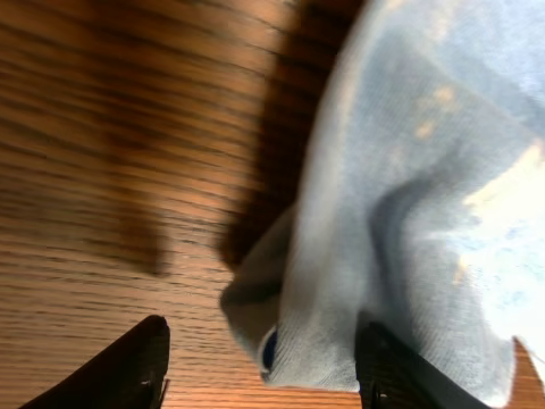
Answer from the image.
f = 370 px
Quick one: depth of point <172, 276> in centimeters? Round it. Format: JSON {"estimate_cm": 11}
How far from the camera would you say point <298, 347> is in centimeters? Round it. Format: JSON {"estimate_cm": 10}
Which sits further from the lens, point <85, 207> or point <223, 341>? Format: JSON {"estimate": "point <223, 341>"}
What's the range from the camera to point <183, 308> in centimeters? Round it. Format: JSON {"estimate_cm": 11}
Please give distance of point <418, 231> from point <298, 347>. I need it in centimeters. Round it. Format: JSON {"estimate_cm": 5}
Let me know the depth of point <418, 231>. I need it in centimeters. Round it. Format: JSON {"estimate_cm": 10}
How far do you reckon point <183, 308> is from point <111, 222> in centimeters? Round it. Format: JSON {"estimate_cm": 4}
